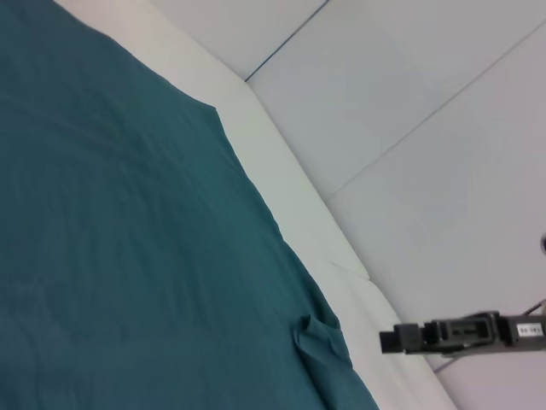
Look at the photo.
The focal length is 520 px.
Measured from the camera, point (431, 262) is 0.91 meters away.
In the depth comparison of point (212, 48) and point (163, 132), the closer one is point (163, 132).
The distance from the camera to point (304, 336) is 0.52 meters.
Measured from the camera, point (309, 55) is 1.15 meters away.
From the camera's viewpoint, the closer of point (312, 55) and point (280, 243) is point (280, 243).
